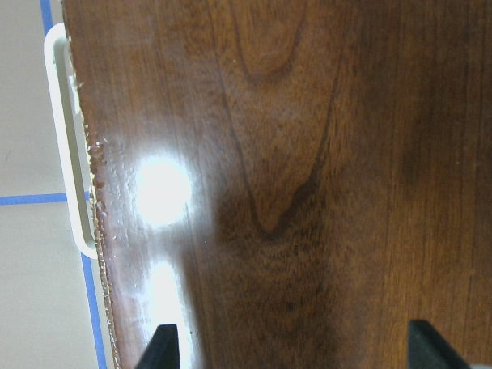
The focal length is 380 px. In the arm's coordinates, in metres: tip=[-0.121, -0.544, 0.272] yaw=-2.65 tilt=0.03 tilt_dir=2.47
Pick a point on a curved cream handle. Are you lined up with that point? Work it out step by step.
Curved cream handle: pixel (57, 42)
Where the gripper would land: (281, 275)
Error right in the picture ≈ -0.147 m
Error up in the picture ≈ 0.150 m
Picture right, in the arm's axes = (cos(yaw), sin(yaw)) = (cos(-2.65), sin(-2.65)) = (-0.882, -0.472)
Picture up, in the arm's axes = (-sin(yaw), cos(yaw)) = (0.472, -0.882)
Move = error right * picture right + error up * picture up = -0.147 * (-0.882, -0.472) + 0.150 * (0.472, -0.882) = (0.200, -0.063) m
New position = tip + move = (-0.121, -0.544) + (0.200, -0.063) = (0.079, -0.607) m
Distance to move = sqrt(0.200^2 + (-0.063)^2) = 0.210 m
Lined up (within 0.02 m)? 0.210 >= 0.02, so no
